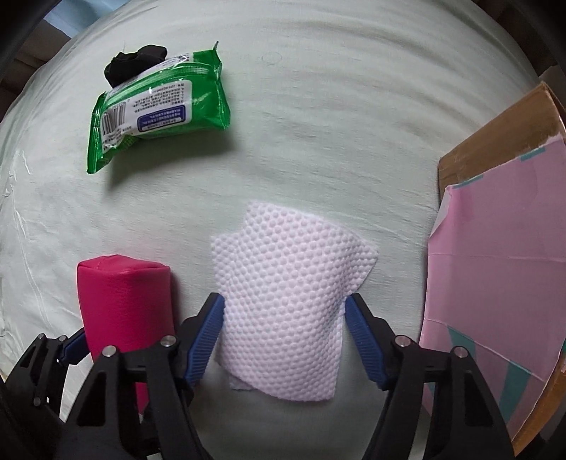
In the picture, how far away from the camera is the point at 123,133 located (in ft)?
0.331

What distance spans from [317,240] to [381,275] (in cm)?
4.5

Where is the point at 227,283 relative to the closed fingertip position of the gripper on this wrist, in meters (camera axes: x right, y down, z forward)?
(-0.032, -0.012, -0.013)

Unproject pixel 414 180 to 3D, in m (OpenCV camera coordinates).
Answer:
(0.084, -0.038, 0.117)

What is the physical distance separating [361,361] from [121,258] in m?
0.160

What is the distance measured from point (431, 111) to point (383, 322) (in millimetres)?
163

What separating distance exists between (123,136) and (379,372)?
0.620ft

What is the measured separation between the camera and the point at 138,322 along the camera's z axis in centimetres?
8.5

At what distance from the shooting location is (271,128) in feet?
0.397

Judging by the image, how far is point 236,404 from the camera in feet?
0.375

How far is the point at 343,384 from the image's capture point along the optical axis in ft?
0.370

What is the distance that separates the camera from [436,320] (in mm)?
98

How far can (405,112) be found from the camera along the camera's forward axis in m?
0.120

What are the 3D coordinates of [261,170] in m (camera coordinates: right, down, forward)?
(-0.012, -0.041, 0.119)

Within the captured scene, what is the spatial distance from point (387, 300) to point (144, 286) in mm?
132

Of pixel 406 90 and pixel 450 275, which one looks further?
pixel 406 90

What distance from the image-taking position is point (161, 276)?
0.101m

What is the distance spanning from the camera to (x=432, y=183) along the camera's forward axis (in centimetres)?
11.6

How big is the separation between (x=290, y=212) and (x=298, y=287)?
0.039m

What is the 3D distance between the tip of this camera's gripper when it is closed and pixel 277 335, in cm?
2.8

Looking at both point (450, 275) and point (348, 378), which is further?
point (348, 378)

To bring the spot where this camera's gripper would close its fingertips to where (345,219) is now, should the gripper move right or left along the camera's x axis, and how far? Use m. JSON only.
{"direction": "right", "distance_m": 0.033}

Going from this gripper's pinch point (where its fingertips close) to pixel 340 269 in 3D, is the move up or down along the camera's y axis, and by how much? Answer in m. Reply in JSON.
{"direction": "up", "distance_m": 0.021}

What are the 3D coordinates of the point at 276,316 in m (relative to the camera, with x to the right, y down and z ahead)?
(-0.004, 0.039, 0.107)
